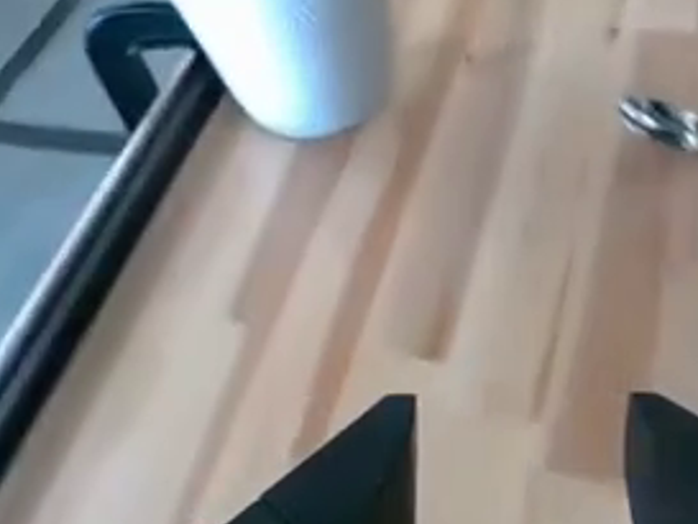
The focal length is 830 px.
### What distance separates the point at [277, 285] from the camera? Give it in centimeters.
42.9 centimeters

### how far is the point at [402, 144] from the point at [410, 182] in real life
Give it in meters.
0.031 meters

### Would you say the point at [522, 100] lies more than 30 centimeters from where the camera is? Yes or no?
yes

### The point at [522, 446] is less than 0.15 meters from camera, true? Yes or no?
no

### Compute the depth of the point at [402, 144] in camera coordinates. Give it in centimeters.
47.2 centimeters

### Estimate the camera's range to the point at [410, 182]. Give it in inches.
17.8 inches

